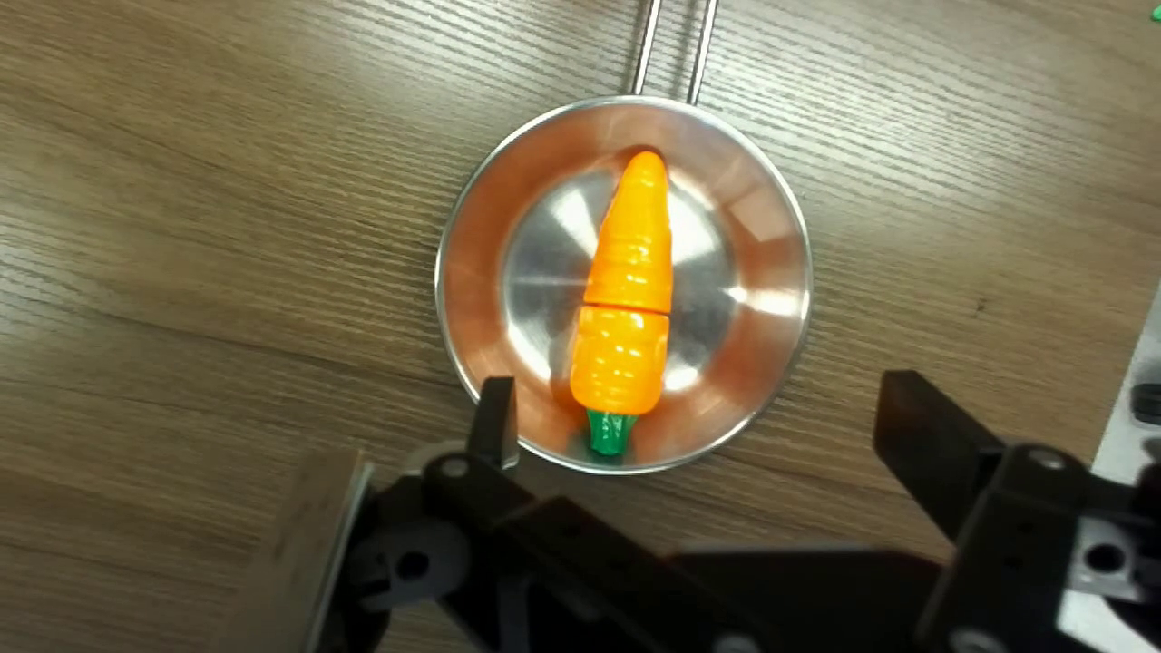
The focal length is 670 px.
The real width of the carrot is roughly 1.3 inches.
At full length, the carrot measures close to 4.5 inches.
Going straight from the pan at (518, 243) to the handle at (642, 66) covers 3.3 inches.
